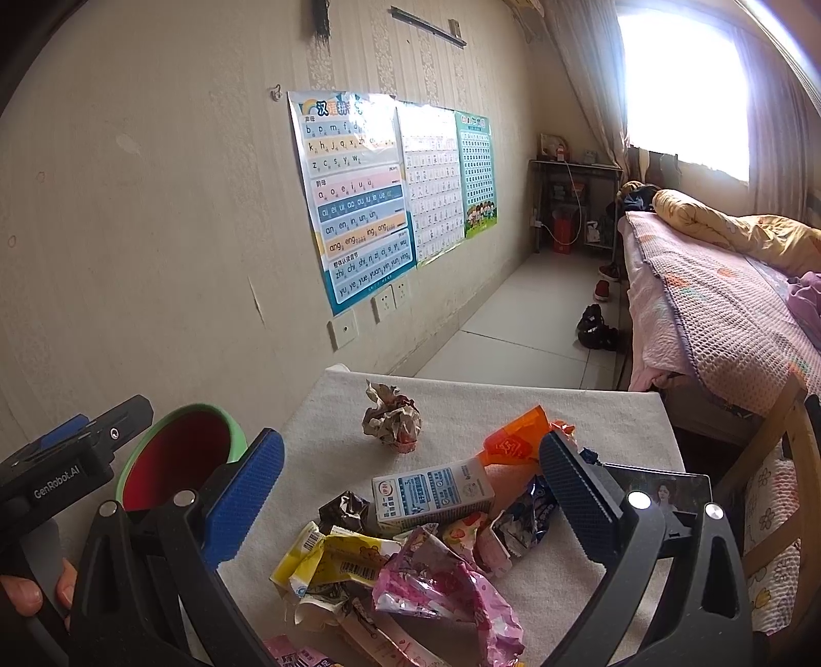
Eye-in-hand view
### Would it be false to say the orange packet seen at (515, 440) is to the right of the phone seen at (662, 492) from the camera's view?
yes

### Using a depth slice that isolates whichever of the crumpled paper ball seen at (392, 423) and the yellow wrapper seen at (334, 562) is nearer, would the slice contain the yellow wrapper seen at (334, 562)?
yes

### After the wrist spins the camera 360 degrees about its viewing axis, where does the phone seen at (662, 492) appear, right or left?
right

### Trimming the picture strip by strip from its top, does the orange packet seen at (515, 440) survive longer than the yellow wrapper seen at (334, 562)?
no

